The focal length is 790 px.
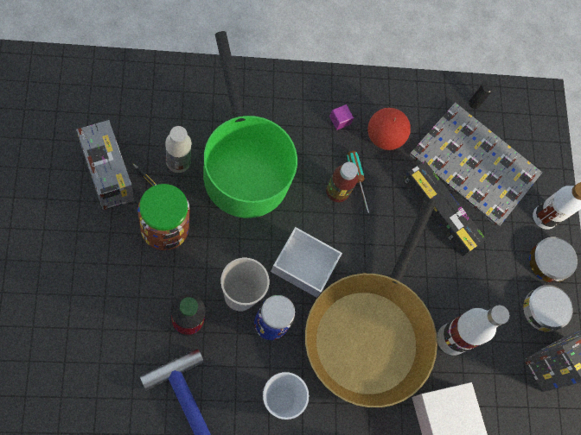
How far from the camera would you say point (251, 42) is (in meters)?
2.493

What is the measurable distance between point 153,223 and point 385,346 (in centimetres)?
47.7

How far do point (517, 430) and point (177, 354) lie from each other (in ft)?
2.060

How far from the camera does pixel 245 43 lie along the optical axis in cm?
248.9

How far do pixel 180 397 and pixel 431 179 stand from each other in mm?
626

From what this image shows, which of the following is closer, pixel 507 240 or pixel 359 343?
pixel 359 343

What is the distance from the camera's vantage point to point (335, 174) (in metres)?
1.460

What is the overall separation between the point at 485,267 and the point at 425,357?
229 mm

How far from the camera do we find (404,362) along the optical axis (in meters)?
1.446

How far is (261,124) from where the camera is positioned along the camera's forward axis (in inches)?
58.32

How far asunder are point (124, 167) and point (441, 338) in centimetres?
65.2

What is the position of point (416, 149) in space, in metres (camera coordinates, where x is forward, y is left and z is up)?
(1.579, -0.250, 0.135)

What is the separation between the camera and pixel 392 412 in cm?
141.8

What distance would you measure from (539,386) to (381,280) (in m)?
0.352

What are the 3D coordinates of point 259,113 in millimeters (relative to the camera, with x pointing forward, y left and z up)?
(1569, 61, 206)

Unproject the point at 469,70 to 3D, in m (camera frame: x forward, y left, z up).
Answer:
(2.569, -0.580, 0.477)

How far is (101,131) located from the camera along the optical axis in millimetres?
1421

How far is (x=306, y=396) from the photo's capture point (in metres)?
1.332

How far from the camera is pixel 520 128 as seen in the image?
5.375ft
